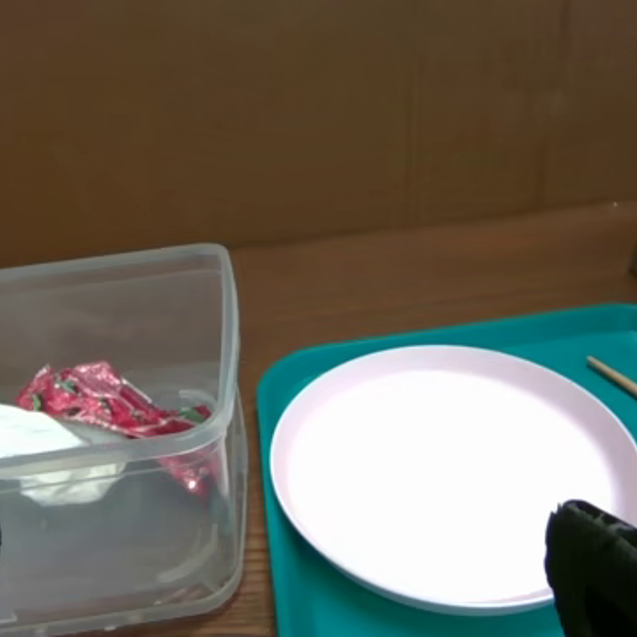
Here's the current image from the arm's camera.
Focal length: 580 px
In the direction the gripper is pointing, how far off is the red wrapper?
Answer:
approximately 21.9 cm
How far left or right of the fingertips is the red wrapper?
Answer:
left 11.5 cm
